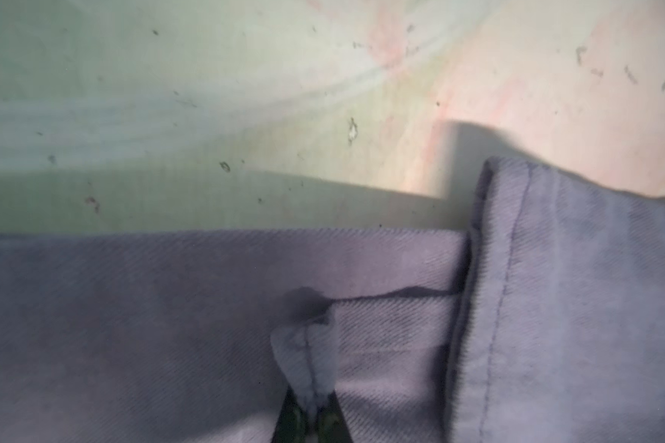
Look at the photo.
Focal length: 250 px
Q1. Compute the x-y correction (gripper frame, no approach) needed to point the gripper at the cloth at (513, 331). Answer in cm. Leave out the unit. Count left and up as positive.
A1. (-7.6, 1.6)

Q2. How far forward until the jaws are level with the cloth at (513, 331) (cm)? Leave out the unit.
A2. 0.7

